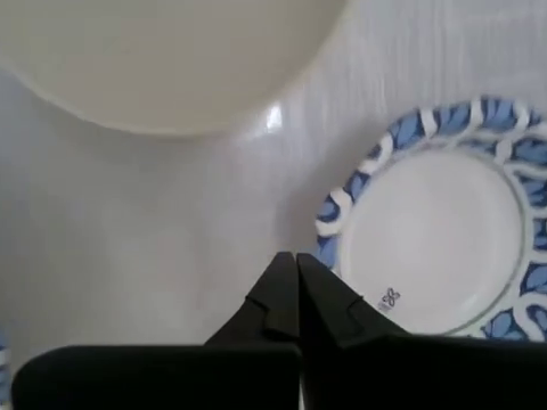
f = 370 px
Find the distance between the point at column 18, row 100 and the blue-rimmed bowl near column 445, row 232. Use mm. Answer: 267
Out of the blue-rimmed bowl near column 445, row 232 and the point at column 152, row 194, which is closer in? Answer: point at column 152, row 194
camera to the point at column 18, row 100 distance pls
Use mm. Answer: 193
